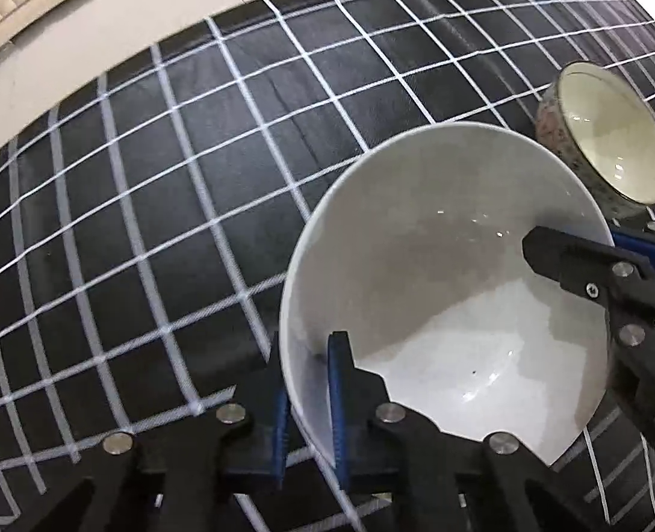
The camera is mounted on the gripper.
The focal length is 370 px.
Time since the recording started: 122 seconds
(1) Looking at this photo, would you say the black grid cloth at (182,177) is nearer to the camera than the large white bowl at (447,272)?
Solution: no
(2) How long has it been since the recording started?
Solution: It has been 122 seconds since the recording started.
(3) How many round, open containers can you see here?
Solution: There are two round, open containers.
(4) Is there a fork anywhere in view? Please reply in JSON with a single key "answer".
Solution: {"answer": "no"}
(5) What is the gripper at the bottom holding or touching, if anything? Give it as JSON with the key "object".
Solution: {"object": "large white bowl"}
